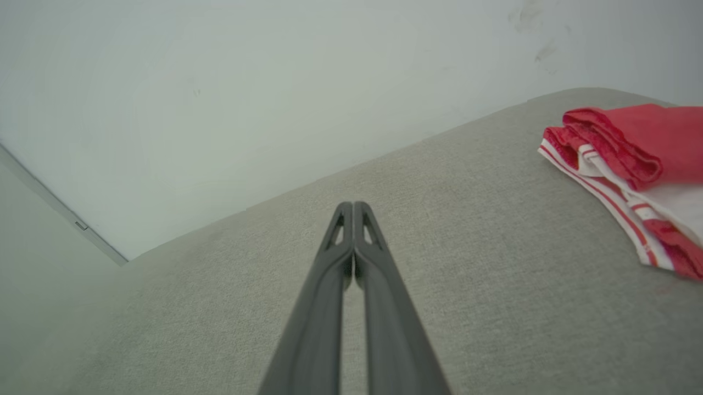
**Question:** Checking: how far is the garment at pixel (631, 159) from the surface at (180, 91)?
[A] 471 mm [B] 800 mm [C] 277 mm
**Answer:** [B]

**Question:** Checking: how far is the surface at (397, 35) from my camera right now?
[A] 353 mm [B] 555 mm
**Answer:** [B]

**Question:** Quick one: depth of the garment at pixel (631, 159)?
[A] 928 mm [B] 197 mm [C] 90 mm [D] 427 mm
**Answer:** [B]

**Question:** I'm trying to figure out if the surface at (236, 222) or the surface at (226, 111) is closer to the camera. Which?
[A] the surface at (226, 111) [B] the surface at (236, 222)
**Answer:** [B]

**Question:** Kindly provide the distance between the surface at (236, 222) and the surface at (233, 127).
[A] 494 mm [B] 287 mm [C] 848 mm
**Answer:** [B]

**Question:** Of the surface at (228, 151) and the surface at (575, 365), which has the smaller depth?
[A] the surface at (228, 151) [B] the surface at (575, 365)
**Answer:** [B]

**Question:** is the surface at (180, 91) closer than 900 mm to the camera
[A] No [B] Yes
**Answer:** [B]

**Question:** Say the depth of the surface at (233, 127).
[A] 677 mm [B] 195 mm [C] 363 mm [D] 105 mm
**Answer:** [A]

